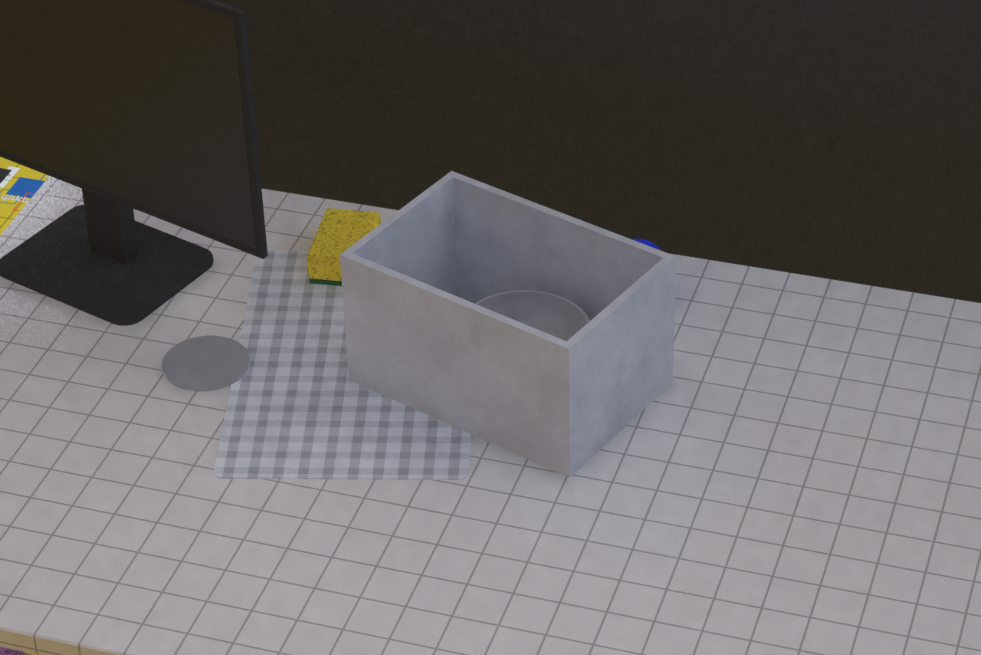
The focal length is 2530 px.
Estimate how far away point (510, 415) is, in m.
2.687
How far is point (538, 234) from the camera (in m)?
2.805
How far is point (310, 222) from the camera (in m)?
3.084
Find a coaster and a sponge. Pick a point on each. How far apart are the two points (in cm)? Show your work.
Coaster: pixel (205, 363), depth ≈ 285.1 cm
Sponge: pixel (336, 241), depth ≈ 297.5 cm
Offset in the image plane ≈ 19.8 cm
Depth offset = 297.5 − 285.1 = 12.4 cm
Distance = √(offset in the image plane² + depth offset²) = √(19.8² + 12.4²) = 23.4 cm
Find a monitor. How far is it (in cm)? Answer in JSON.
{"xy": [130, 144], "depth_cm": 286.6}
